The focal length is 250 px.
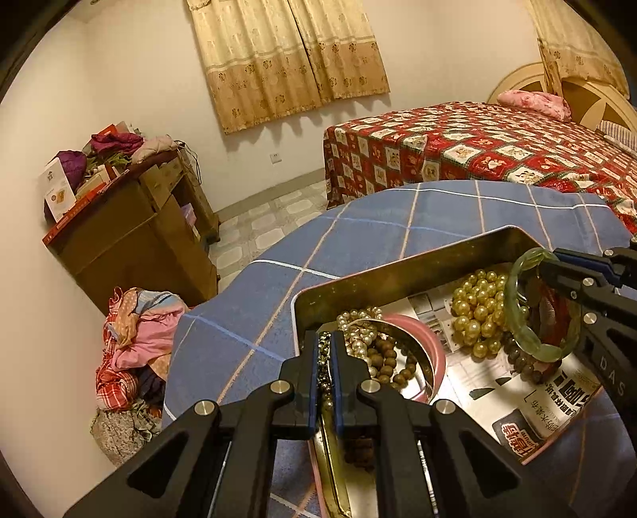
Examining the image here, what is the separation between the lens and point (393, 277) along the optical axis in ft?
0.586

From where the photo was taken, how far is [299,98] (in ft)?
5.332

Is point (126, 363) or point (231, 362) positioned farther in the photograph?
point (126, 363)

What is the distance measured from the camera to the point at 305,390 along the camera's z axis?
7.8 cm

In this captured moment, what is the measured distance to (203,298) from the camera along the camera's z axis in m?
1.070

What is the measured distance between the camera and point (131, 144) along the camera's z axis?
910 millimetres

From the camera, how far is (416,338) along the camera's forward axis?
0.161m

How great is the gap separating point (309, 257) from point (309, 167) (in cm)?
208.9

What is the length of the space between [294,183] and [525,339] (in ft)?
7.346

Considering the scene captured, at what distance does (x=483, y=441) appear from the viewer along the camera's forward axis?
1.75 inches

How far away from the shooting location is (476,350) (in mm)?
140

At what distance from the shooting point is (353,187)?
1196mm

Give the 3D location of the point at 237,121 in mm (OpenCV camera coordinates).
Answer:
(-669, -1219, 1590)

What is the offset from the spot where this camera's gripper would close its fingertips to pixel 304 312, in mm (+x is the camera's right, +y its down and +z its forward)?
(-12, -8, 46)

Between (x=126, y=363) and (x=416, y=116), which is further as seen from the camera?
(x=416, y=116)

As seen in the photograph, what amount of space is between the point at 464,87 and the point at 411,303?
9.939 ft

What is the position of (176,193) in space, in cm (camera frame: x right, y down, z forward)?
(-99.2, -56.0, 140.0)

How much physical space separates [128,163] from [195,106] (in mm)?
900

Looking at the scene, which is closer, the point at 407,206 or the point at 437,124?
the point at 407,206

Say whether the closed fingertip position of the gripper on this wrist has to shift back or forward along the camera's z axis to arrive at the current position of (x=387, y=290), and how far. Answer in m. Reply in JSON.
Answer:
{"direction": "forward", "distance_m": 0.057}

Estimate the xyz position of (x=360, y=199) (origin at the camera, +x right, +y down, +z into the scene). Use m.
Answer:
(0.056, -0.108, 0.334)

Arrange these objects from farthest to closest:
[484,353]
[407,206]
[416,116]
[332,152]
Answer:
[332,152] → [416,116] → [407,206] → [484,353]

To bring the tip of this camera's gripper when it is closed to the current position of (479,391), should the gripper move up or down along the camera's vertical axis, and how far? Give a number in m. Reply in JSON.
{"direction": "down", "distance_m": 0.043}

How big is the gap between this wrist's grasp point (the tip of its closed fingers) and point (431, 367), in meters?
0.079

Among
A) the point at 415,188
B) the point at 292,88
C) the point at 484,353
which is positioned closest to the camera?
the point at 484,353

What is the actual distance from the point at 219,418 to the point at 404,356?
0.133 meters

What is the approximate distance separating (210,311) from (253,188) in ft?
6.697
